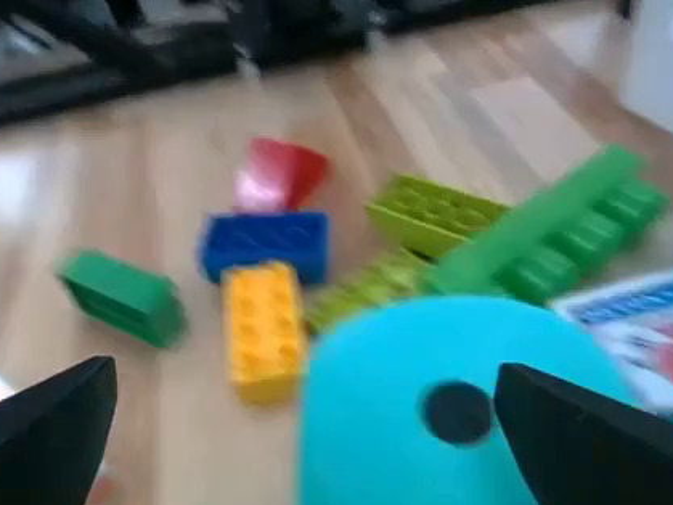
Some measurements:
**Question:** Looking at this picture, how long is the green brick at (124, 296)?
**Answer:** 6.8 centimetres

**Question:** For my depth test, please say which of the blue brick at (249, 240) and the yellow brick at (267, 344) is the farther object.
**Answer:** the blue brick

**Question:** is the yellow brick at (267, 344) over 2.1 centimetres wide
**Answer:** yes

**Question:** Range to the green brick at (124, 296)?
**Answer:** 24.3 centimetres

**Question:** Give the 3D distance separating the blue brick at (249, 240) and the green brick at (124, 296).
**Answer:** 6.9 centimetres

